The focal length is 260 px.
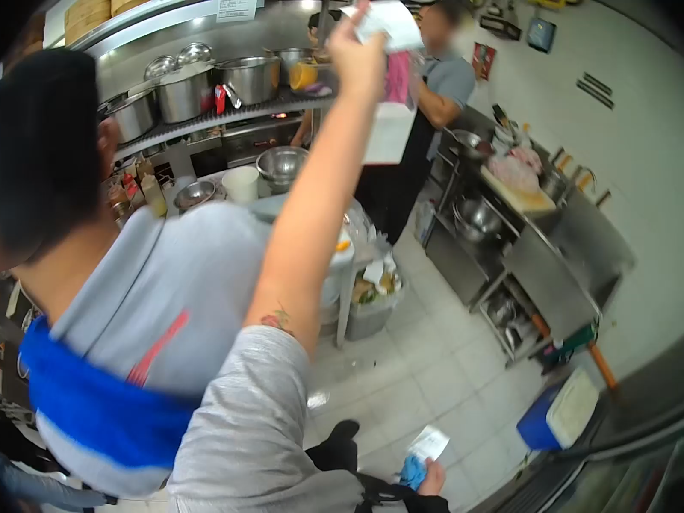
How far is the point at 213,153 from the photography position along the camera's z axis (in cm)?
174.2

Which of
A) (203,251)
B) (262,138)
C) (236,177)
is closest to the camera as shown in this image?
(203,251)

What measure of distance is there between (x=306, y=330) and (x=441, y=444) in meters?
0.44

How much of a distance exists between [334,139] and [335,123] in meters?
0.02

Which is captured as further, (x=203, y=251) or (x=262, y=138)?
(x=262, y=138)

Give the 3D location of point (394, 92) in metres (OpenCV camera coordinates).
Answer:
(0.153, -0.488, 0.662)

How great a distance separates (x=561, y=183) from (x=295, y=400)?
5.803 feet

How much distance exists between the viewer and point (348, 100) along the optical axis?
23.6 cm

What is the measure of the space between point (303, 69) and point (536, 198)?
1.28 meters

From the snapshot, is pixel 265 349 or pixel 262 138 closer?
pixel 265 349

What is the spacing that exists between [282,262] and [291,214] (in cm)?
5.0

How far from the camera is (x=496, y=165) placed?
115.9cm

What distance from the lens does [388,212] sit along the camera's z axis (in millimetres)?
1619

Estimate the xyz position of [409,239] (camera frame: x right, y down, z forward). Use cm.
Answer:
(53.9, -14.0, 207.0)

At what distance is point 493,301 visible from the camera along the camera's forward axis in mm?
1617

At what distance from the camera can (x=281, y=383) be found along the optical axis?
18.8cm

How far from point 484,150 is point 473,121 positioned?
587 mm

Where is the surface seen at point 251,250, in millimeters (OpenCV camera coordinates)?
(-104, -8, 292)

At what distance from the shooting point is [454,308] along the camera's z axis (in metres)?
1.58

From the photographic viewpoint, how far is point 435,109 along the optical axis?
865 millimetres

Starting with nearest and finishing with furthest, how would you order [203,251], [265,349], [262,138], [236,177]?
[265,349], [203,251], [236,177], [262,138]

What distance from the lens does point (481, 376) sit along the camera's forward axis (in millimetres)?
1252

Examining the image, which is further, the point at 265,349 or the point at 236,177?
the point at 236,177
